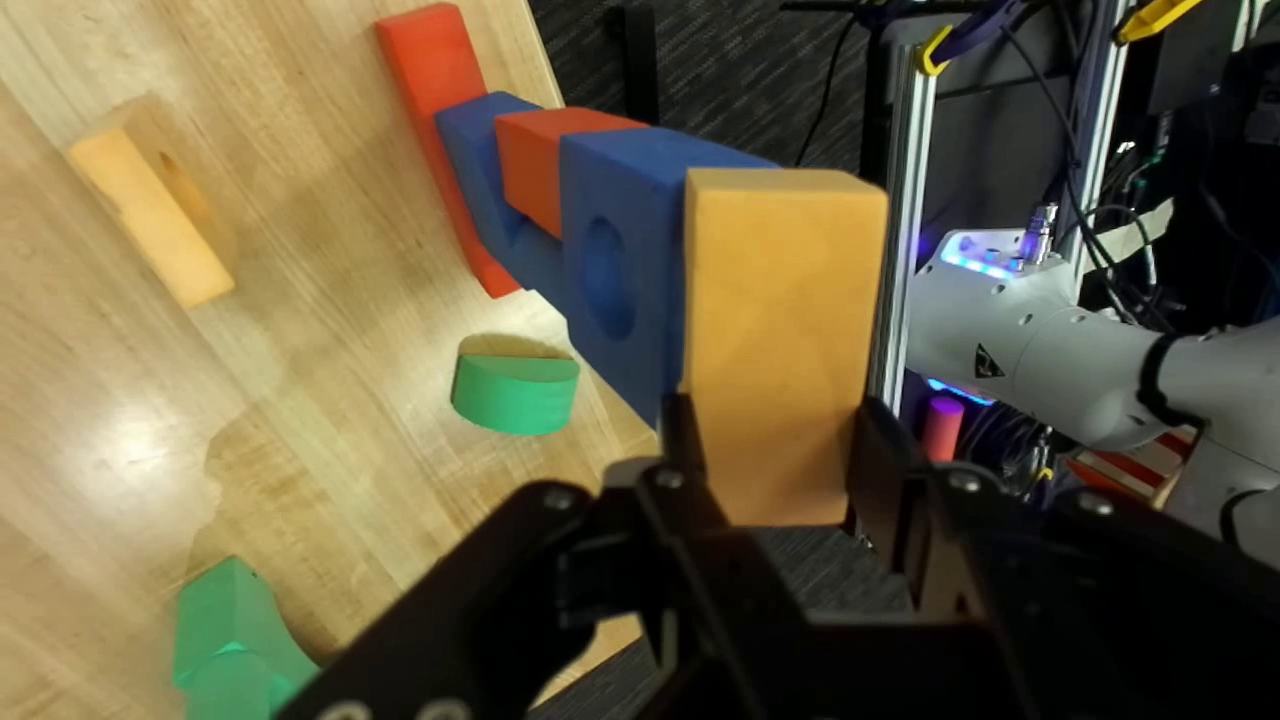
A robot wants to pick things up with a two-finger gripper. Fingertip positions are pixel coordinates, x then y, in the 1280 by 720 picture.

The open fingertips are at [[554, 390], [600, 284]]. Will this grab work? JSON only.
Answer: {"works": false, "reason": "finger_hits_object"}

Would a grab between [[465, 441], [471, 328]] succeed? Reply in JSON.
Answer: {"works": true}

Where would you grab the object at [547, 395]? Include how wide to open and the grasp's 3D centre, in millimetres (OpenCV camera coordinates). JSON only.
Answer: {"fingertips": [[496, 438], [545, 335]], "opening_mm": 79, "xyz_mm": [-79, 18, 483]}

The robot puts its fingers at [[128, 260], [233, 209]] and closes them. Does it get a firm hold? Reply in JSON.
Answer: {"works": true}

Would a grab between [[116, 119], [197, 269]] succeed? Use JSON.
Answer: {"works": false, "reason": "finger_hits_object"}

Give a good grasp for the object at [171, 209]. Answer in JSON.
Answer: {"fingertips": [[102, 228], [210, 180]]}

